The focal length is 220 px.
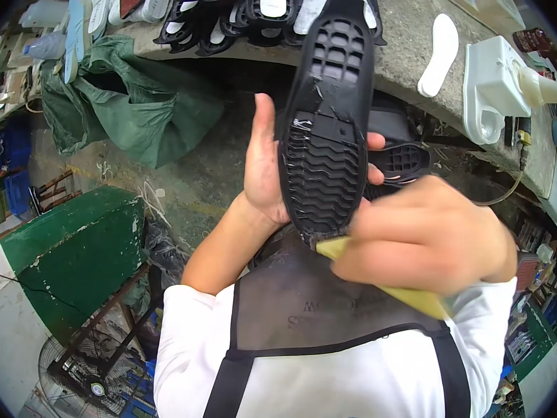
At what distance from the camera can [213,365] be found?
0.162 m

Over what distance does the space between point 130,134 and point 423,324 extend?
76.8 cm

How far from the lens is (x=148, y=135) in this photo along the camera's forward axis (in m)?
0.510

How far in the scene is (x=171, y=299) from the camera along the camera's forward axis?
27.0cm

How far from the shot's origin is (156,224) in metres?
1.213

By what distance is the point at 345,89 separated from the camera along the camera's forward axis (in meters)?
0.168

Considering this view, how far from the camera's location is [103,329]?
3.462 feet

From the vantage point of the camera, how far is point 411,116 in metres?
0.806

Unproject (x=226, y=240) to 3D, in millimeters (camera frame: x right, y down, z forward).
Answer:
(-64, 38, 258)

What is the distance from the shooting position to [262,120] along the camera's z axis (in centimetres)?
18.1

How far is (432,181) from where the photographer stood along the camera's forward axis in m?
0.108

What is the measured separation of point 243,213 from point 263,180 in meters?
0.056

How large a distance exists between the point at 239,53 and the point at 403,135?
1.077 ft

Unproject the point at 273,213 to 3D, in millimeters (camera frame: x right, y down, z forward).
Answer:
(-5, 5, 228)

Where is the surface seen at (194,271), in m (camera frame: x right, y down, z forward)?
(-0.126, 0.093, 0.295)

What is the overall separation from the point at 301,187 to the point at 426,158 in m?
0.283

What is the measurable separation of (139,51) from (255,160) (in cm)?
39.7
